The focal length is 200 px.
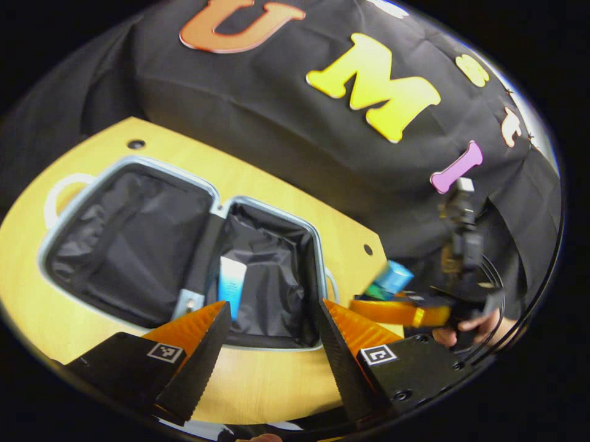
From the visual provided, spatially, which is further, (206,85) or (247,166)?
(247,166)

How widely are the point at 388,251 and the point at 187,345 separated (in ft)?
3.17

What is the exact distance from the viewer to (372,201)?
0.67 metres

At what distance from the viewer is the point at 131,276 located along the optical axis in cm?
17.9

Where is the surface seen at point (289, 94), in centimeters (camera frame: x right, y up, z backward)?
(-0.5, 36.0, -40.0)

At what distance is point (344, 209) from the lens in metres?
0.70

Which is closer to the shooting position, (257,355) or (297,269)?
(257,355)

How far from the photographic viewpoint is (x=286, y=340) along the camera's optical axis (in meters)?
0.27

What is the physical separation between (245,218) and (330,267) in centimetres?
26.5

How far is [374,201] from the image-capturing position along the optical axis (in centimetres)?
67.1

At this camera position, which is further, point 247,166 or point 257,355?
point 247,166

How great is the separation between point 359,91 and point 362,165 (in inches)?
10.12

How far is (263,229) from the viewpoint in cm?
41.5

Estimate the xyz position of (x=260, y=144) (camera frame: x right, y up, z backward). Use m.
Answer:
(-0.094, 0.245, -0.510)

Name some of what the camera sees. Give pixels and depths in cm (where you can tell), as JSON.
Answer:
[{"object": "pale blue suitcase", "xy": [131, 160], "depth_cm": 25.2}, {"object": "bottle", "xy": [391, 278]}]

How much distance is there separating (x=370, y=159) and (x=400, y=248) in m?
0.56

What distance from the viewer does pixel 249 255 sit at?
35.6 centimetres

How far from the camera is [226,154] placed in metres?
0.53
